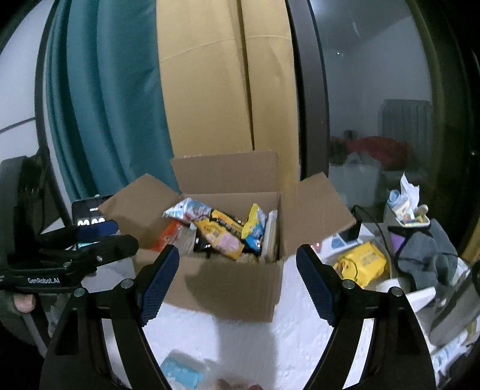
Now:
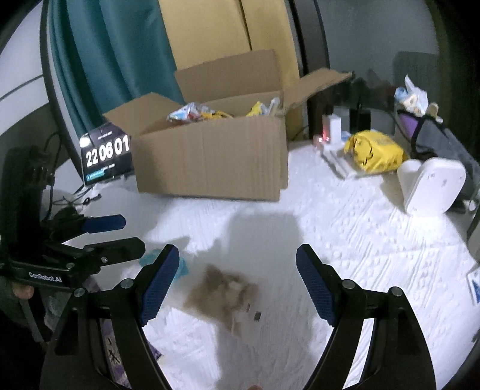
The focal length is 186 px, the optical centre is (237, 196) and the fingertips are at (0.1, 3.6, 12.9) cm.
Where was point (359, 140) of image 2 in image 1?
[347, 263]
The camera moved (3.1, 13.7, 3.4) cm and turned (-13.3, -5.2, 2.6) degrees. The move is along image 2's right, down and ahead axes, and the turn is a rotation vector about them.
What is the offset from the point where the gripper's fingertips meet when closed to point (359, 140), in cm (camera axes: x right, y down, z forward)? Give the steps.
Same point in image 1: (347, 263)
Lens distortion: too large to triangulate
Depth by eye ≈ 24.2 cm
Right of the camera ≈ 19.8 cm
Down from the camera ≈ -9.1 cm
From the fingertips = (right, down, depth) - fingertips = (19.8, -9.1, 24.2) - (0.1, 3.6, 12.9) = (19.7, -12.7, 11.3) cm
Is that point where the fingertips would close? no
